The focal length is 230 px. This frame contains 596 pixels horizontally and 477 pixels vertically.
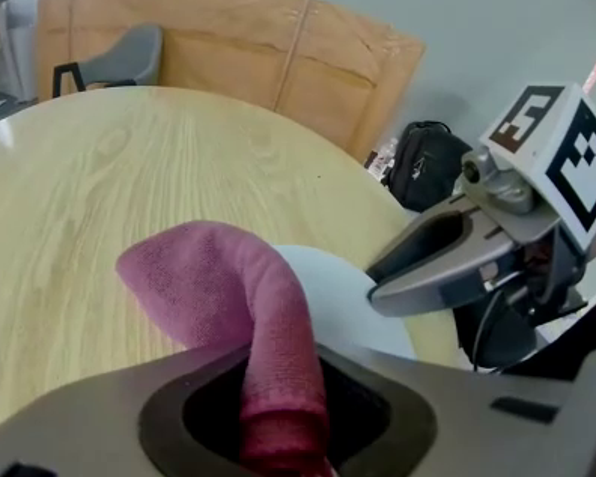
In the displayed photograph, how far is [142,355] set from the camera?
0.101 metres

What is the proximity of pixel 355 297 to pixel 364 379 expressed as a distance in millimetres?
111

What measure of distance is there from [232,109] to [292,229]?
10.73 inches

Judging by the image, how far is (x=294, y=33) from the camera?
590 mm

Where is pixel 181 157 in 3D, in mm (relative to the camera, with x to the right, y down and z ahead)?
(-126, -88, 217)

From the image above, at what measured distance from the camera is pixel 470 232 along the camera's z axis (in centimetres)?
13.5

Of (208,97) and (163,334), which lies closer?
(163,334)

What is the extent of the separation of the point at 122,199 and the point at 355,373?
20.4 centimetres

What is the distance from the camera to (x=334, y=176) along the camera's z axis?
30.7cm

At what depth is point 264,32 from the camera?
0.596 m

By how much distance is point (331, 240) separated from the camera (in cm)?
22.1

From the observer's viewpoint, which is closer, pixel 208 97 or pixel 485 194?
pixel 485 194

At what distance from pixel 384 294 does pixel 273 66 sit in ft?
2.781

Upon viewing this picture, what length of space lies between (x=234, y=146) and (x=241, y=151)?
1.3 cm

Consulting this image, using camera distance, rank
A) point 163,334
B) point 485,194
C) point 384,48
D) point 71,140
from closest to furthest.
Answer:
1. point 163,334
2. point 485,194
3. point 71,140
4. point 384,48

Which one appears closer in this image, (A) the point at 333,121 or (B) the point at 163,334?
(B) the point at 163,334

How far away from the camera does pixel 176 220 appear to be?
0.547 feet

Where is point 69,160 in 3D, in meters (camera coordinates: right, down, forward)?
(-0.227, -0.076, 0.154)

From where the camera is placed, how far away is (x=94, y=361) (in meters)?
0.087

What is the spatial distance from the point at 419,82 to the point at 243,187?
1.037 m

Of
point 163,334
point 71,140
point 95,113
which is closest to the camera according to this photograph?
point 163,334

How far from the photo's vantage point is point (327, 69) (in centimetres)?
66.0

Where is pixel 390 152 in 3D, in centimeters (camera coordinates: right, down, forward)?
(45.8, -41.3, 102.8)
